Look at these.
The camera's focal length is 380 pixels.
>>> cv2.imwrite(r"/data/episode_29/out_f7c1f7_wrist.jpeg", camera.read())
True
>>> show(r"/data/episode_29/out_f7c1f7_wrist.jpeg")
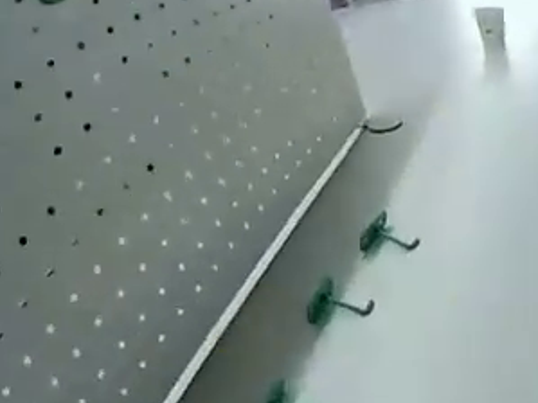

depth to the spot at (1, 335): 6.8 inches
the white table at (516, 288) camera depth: 9.1 inches
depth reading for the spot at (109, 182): 9.4 inches
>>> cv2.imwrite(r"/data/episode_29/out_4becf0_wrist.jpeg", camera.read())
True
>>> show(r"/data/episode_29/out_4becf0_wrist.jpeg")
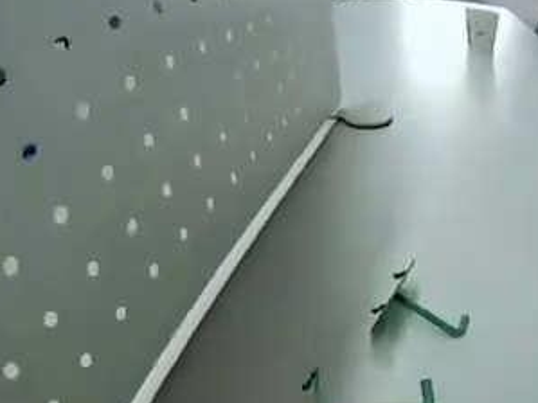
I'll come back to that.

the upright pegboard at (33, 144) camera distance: 4.1 inches
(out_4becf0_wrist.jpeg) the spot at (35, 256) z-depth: 4.3 inches
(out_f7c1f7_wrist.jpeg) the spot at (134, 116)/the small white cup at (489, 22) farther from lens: the small white cup at (489, 22)
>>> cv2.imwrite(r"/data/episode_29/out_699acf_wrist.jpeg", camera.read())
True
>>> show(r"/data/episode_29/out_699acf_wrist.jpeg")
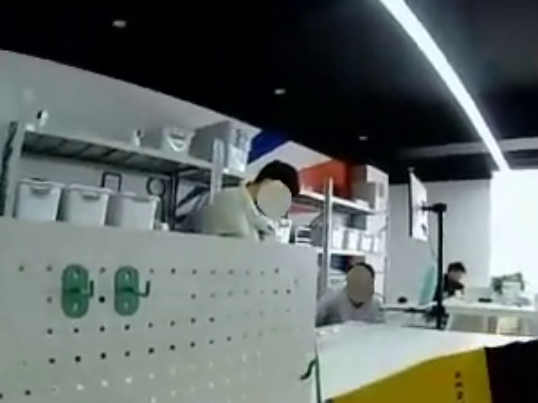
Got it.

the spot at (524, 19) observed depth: 84.8 inches
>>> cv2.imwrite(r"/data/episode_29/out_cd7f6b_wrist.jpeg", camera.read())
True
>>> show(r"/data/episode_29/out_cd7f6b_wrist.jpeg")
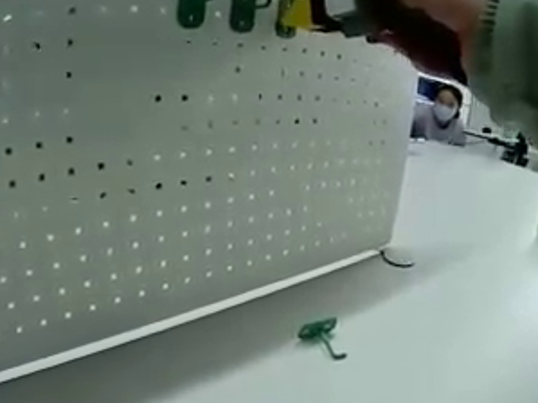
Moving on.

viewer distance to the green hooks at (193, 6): 11.6 inches
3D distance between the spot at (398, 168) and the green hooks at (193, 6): 14.7 inches
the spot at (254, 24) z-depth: 13.1 inches
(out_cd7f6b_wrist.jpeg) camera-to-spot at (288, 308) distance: 16.7 inches
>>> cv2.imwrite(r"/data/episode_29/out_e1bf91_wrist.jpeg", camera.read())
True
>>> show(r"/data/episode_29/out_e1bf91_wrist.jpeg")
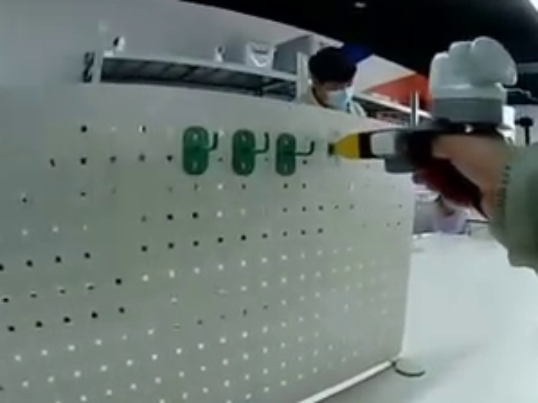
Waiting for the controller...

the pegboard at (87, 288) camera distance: 11.4 inches
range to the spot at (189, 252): 13.5 inches
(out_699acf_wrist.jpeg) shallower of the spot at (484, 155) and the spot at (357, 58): the spot at (357, 58)
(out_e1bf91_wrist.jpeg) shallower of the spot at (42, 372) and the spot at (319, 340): the spot at (42, 372)
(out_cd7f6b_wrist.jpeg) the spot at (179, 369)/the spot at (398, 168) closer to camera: the spot at (179, 369)
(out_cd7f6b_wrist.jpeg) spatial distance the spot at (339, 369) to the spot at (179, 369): 5.9 inches
